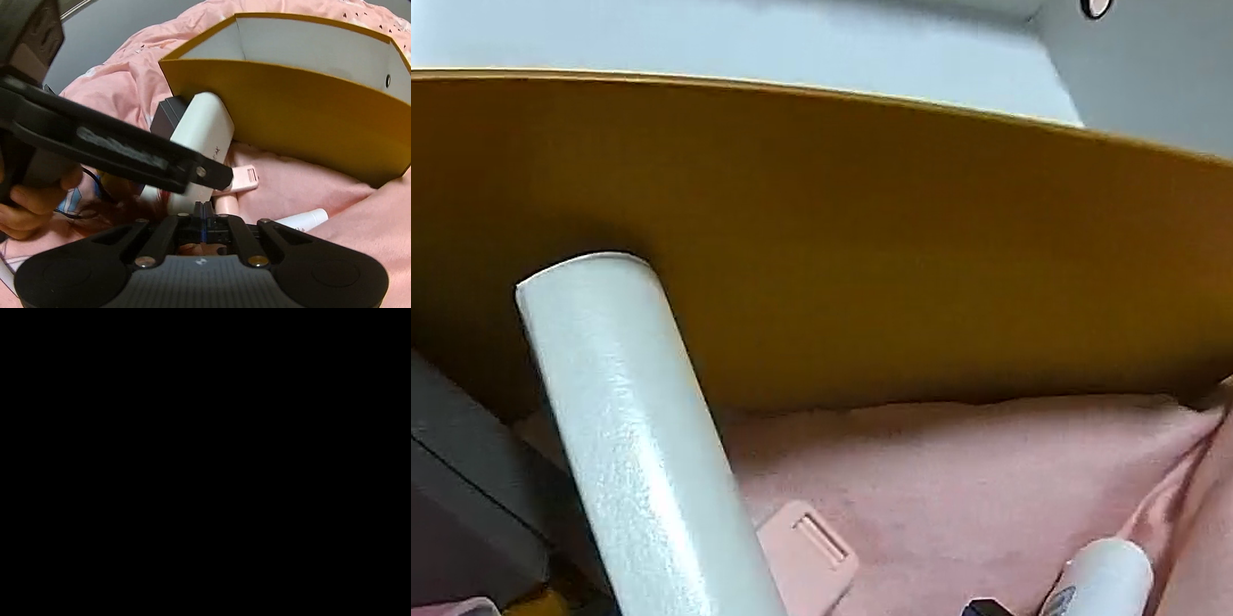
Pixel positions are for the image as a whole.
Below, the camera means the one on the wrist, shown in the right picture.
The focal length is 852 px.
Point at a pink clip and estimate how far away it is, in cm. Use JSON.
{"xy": [814, 558], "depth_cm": 22.4}
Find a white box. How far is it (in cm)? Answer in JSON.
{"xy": [672, 524], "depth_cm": 13.9}
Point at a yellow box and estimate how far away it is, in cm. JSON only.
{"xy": [797, 228], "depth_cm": 17.5}
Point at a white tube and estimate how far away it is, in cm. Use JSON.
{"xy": [1099, 592], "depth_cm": 22.5}
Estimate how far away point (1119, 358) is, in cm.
25.1
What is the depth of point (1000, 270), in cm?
20.0
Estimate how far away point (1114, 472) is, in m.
0.25
